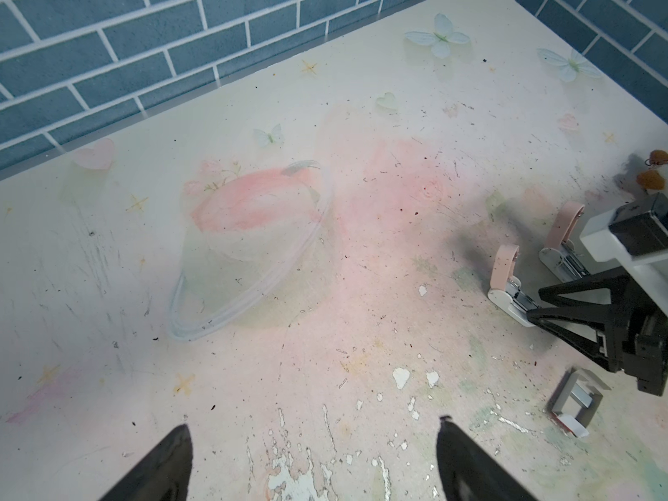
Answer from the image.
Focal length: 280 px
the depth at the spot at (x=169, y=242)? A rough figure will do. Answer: 33 centimeters
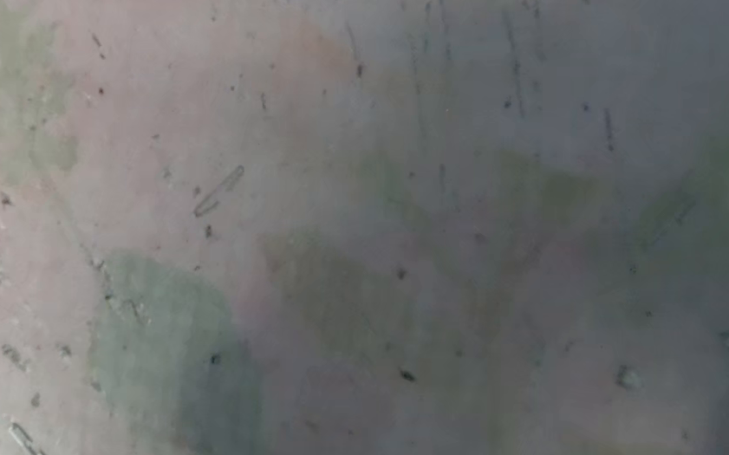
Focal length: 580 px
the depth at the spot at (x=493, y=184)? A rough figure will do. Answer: 12 centimeters
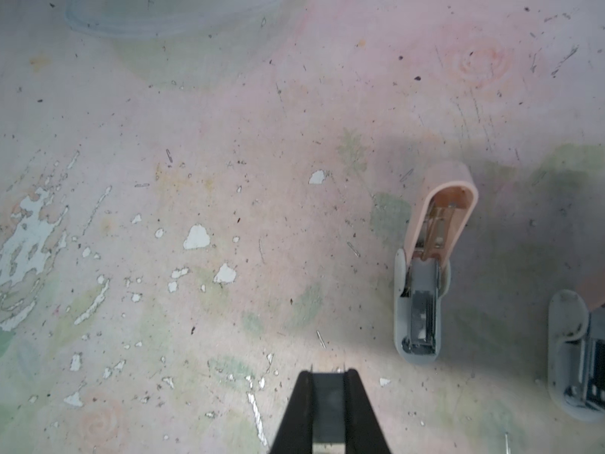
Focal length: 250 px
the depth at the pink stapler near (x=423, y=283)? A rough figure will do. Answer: 14 centimeters
